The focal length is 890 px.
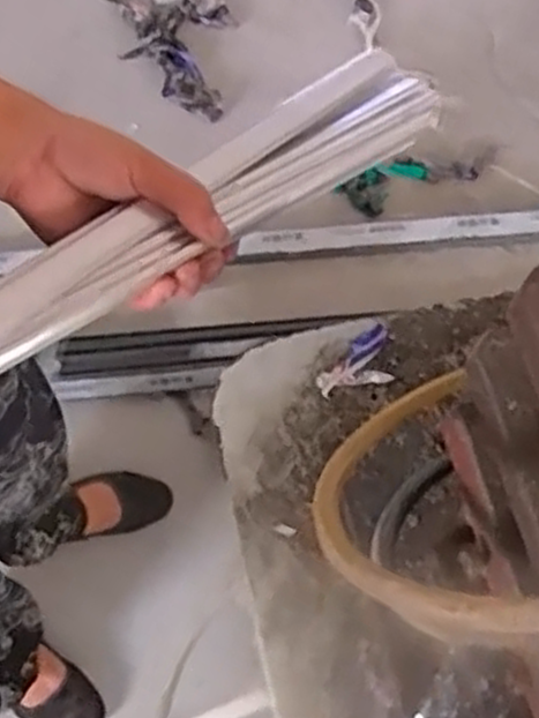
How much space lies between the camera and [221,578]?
4.600 ft

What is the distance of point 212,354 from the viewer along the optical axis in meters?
1.425

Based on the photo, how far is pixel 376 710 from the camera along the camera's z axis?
0.506 m

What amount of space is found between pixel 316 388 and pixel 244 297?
0.935 meters

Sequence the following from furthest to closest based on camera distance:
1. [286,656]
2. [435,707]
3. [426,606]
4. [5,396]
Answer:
[5,396]
[286,656]
[435,707]
[426,606]

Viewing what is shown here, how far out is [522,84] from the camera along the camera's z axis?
179.1 cm

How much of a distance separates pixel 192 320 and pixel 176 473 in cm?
26.0

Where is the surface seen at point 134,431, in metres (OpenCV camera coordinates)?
(-0.223, 0.118, 1.459)

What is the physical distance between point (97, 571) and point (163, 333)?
0.411 metres

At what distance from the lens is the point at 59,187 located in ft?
1.549

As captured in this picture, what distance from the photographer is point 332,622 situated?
52.8cm

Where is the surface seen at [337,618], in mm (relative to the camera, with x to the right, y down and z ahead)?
(40, 153, 530)

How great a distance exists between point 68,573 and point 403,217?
844 mm

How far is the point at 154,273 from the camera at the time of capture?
0.492 meters

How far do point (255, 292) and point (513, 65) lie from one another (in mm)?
762

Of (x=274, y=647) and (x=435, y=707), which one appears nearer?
(x=435, y=707)

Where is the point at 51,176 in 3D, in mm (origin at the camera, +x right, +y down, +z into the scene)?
(-116, -97, 467)

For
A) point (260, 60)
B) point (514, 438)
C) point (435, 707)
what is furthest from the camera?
point (260, 60)

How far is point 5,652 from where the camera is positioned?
1.134m

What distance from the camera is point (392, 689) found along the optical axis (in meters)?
0.512

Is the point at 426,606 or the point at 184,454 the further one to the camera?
the point at 184,454

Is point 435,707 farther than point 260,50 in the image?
No

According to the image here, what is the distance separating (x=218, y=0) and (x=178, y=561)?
109.5 centimetres
